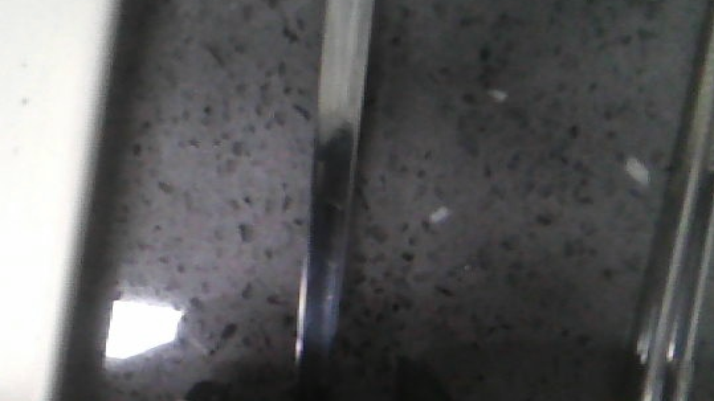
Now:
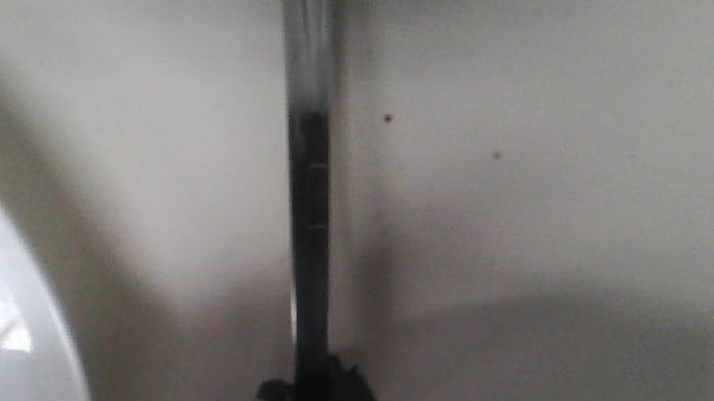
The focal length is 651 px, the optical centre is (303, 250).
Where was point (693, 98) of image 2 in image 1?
out of view
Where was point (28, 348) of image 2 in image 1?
out of view
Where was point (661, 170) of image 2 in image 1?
out of view
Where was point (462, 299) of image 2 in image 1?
out of view
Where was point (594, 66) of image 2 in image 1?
out of view
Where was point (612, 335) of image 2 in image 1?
out of view
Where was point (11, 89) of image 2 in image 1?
out of view
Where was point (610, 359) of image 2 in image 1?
out of view
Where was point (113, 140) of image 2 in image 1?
out of view
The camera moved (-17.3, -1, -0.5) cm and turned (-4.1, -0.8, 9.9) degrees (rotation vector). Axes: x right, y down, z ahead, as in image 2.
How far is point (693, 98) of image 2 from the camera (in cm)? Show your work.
Match in image 1: out of view, so can't triangulate
Depth by eye: about 12.0 cm
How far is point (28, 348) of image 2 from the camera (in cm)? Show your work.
Match in image 1: out of view, so can't triangulate
Depth by eye: about 12.0 cm
